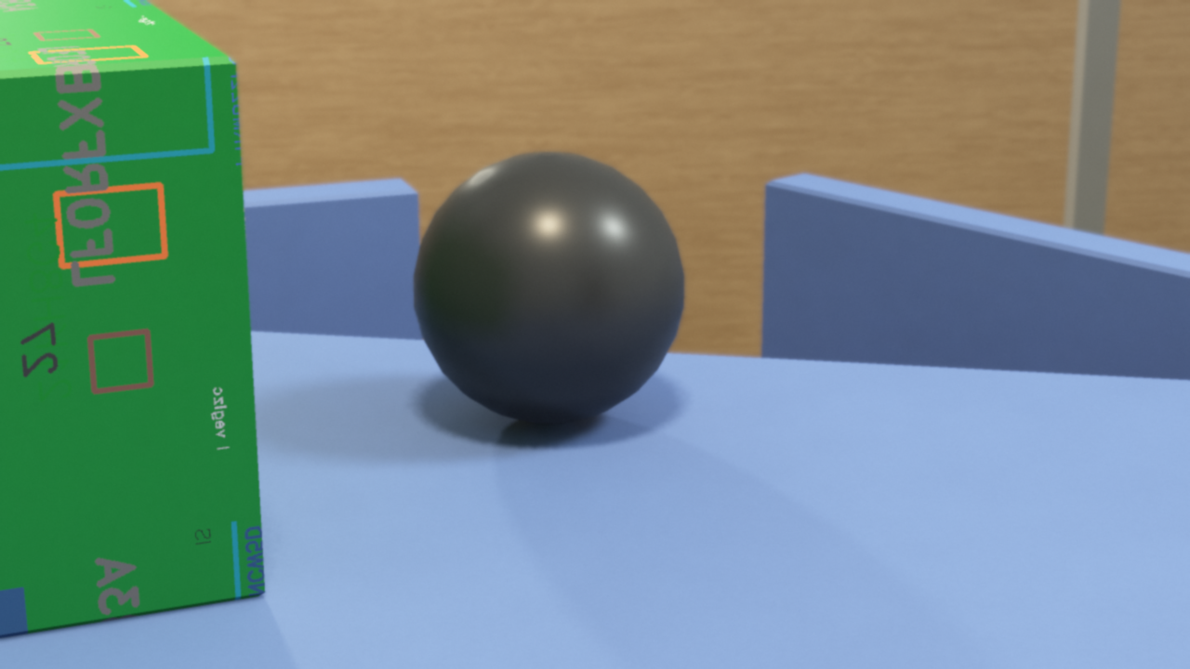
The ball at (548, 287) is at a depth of 298 mm.
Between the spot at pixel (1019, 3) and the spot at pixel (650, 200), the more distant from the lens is the spot at pixel (1019, 3).
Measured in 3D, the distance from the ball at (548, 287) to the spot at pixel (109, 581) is 81 mm.
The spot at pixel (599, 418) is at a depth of 325 mm.
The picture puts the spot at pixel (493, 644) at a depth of 246 mm.
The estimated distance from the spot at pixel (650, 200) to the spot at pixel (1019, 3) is 4251 mm.
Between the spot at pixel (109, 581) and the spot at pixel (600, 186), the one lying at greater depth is the spot at pixel (600, 186).
